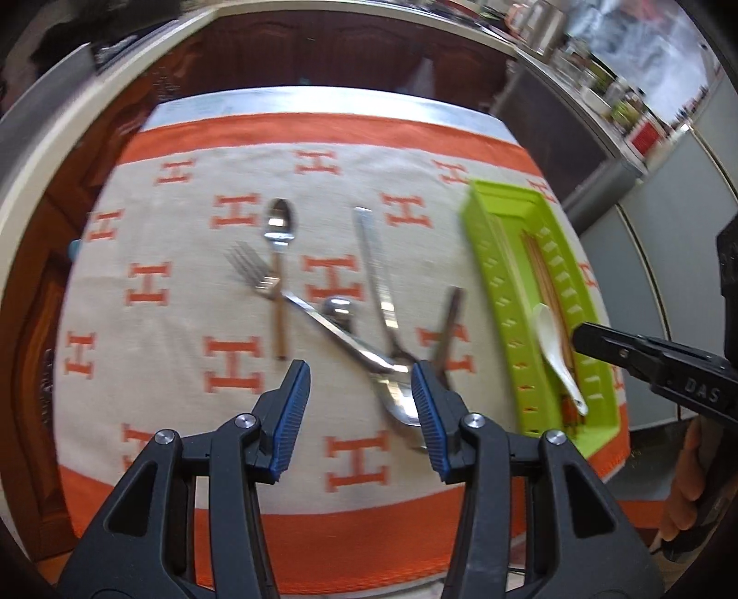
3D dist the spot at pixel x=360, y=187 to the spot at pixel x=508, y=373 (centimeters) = 24.1
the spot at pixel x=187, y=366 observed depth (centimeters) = 18.8
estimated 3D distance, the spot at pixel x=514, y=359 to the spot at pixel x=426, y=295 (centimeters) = 10.2
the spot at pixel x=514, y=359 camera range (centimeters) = 22.3
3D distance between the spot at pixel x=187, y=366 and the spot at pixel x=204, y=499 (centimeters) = 10.8
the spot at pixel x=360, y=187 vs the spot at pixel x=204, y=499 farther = spot at pixel x=360, y=187
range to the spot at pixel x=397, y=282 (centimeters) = 25.2
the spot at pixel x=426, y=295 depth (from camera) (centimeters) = 25.2
